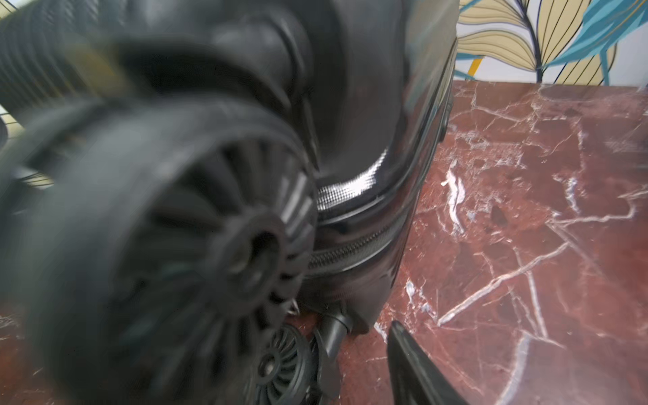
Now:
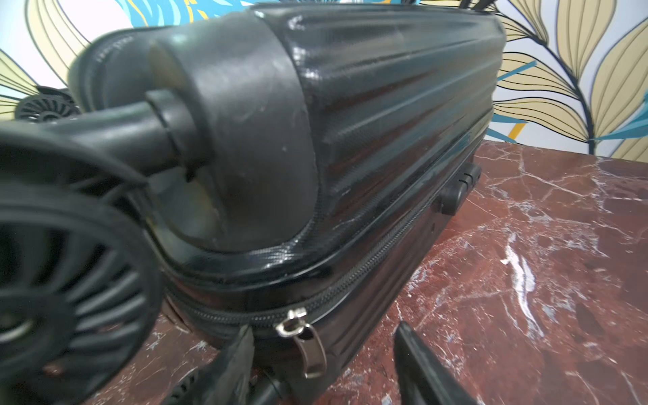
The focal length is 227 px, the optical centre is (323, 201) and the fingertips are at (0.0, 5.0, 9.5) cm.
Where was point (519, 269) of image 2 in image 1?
[454, 187]
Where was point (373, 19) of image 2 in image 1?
out of view
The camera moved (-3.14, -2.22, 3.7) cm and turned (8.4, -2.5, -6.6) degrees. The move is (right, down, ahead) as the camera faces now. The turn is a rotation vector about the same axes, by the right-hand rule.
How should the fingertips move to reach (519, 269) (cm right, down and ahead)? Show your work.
In image 1: (454, 187)
Lens distortion: small
With the camera's turn undone = (454, 187) rotated by (-8.4, 2.5, 6.6) degrees = (467, 237)
Shift in x = 467 − 519 = -52 px
Pixels from centre = 467 − 323 = 144 px
Depth = (focal length × move right − pixels from centre × move ahead) / shift = (227 × (-3.14) − 144 × 3.7) / (-52) = (-712.78 − 532.8) / (-52) = -1245.58 / (-52) = 24.0 cm
Right of the camera ≈ 20.8 cm
Down from the camera ≈ 6.7 cm
Offset = (right, down, depth) − fingertips = (20.8, 6.7, 24.0) − (0.0, 5.0, 9.5) = (20.8, 1.7, 14.5) cm
Between the fingers? no
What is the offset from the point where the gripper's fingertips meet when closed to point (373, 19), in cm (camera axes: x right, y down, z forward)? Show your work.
In image 1: out of view, so can't triangulate
Estimated depth ≈ 9.6 cm
Right of the camera ≈ 2.1 cm
Down from the camera ≈ -7.2 cm
Offset = (right, down, depth) − fingertips = (2.1, -7.2, 9.6) − (0.0, 5.0, 9.5) = (2.1, -12.2, 0.1) cm
Between the fingers? no
